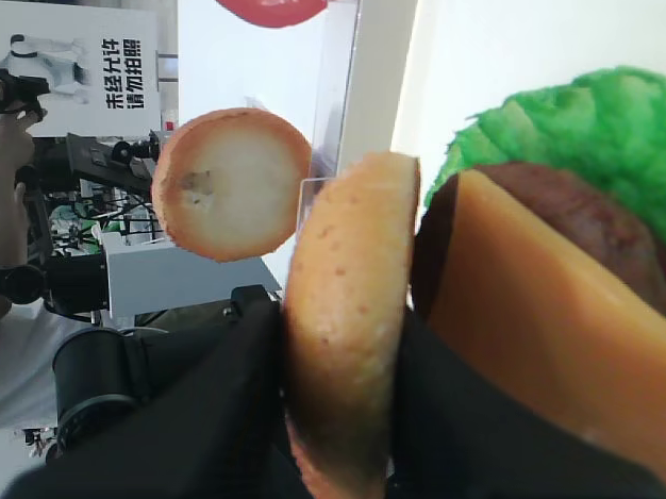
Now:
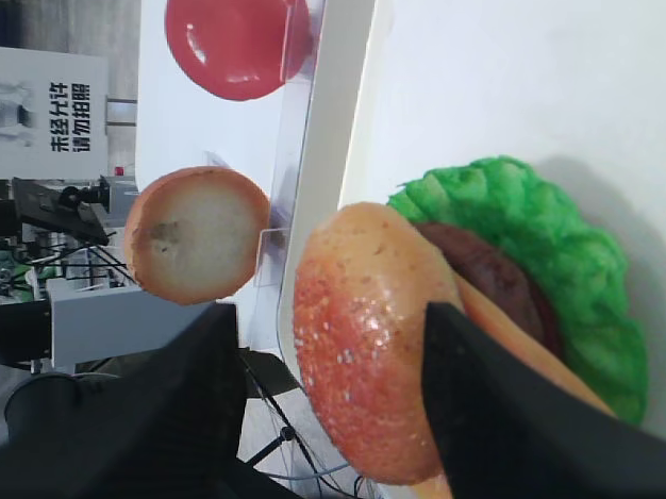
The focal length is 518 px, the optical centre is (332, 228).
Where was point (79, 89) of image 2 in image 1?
[130, 45]
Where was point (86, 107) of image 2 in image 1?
[138, 64]
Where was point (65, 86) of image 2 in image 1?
[116, 42]
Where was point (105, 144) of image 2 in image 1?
[158, 100]
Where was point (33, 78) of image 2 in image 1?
[86, 34]
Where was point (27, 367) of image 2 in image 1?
[85, 319]
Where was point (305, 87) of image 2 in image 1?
[352, 7]
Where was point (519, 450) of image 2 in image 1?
on the gripper
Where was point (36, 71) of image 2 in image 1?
[88, 28]
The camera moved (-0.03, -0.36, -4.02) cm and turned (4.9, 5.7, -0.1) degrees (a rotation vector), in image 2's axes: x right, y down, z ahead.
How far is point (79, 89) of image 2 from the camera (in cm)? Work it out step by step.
Same point in image 1: (130, 45)
Lens distortion: small
Without the rotation = (130, 45) rotated by (-4.9, -5.7, 0.1) degrees = (75, 86)
Parallax in x = 75 - 79 = -4 px, too small to triangulate
Estimated depth ≈ 246.8 cm
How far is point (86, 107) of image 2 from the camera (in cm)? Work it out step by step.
Same point in image 1: (138, 64)
Lens distortion: small
Without the rotation = (138, 64) rotated by (-4.9, -5.7, 0.1) degrees = (82, 105)
Parallax in x = 82 - 86 = -4 px, too small to triangulate
Estimated depth ≈ 251.3 cm
